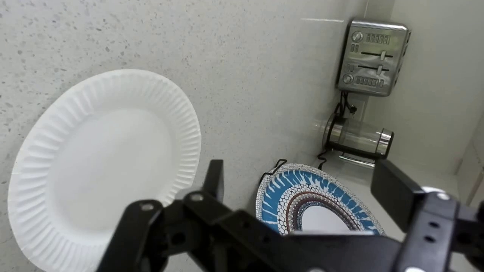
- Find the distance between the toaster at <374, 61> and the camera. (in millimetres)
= 957
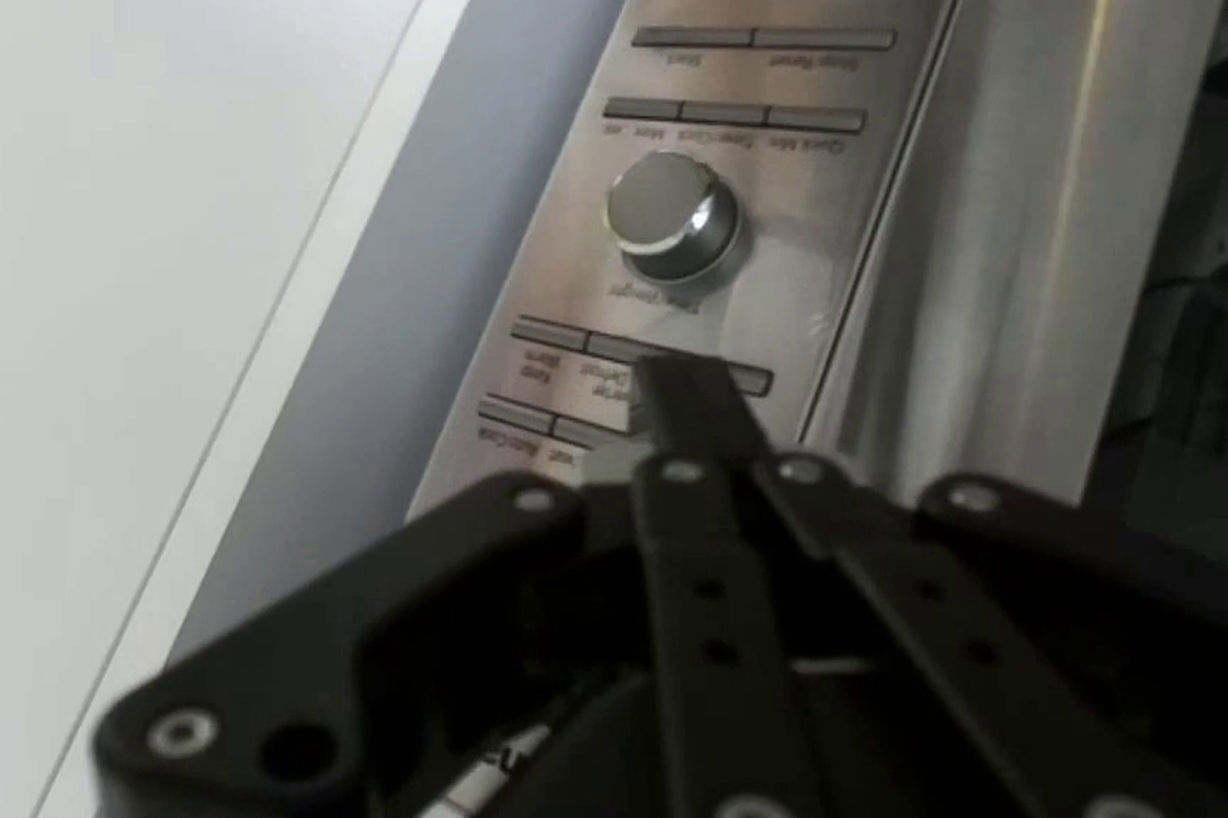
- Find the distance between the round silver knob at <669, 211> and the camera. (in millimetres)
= 231
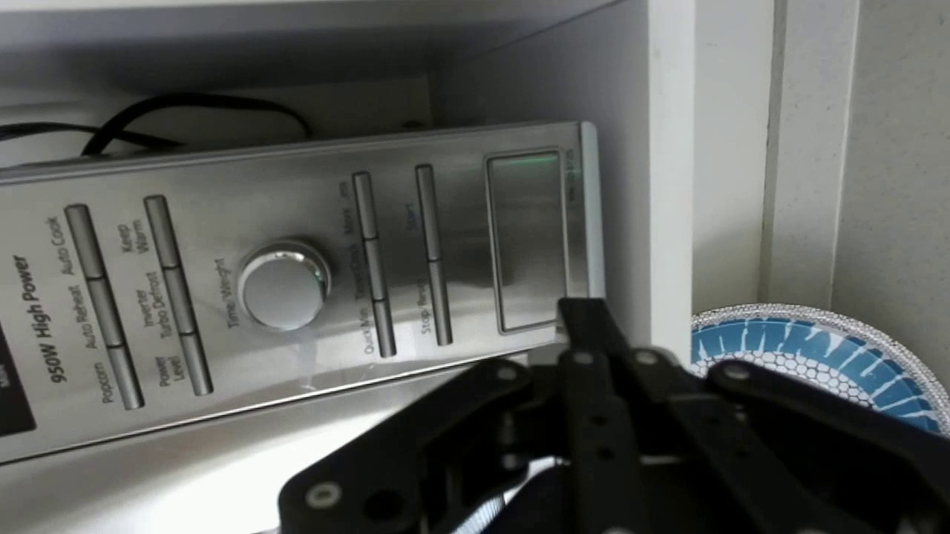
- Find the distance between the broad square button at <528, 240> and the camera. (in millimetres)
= 207
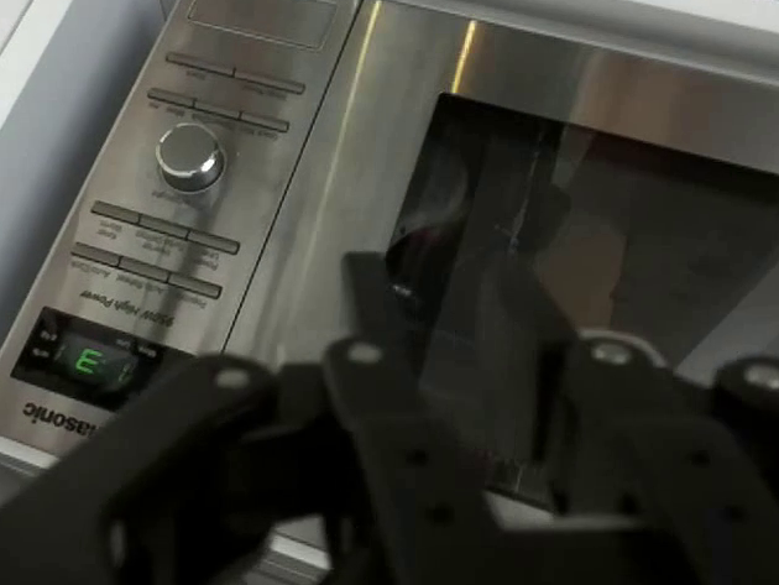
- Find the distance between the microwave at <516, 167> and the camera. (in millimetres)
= 436
